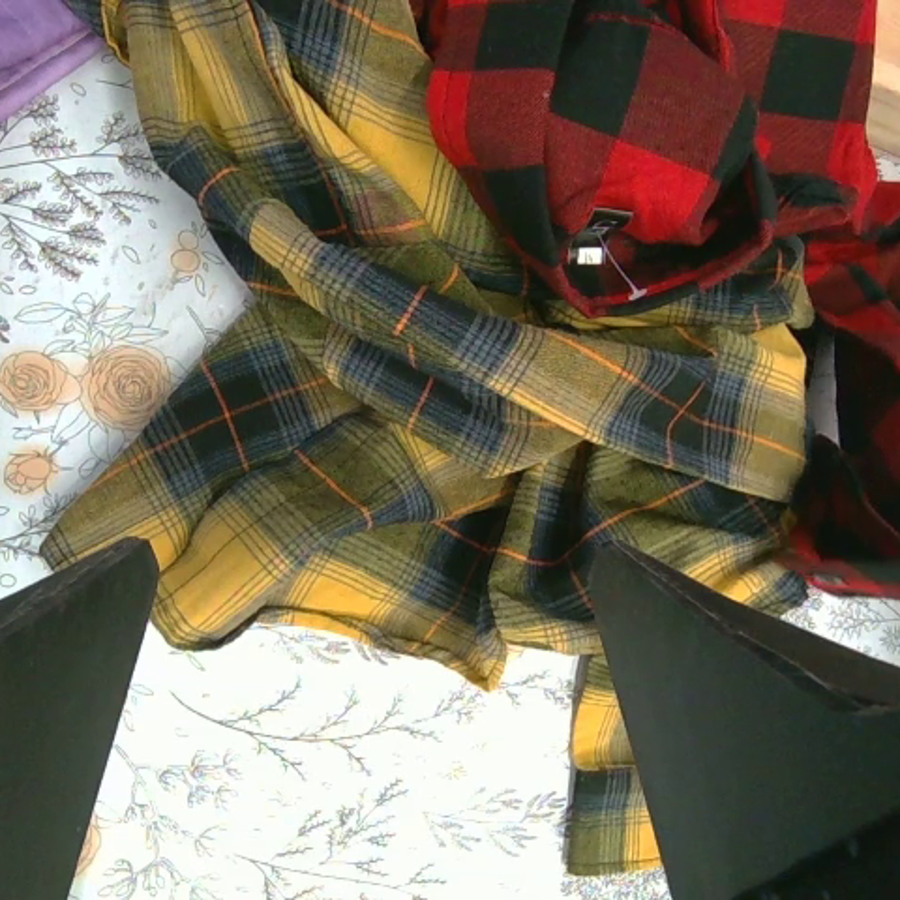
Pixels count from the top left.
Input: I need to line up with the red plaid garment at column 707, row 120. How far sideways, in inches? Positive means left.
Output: -4.8
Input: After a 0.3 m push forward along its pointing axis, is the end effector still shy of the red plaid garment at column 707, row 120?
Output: no
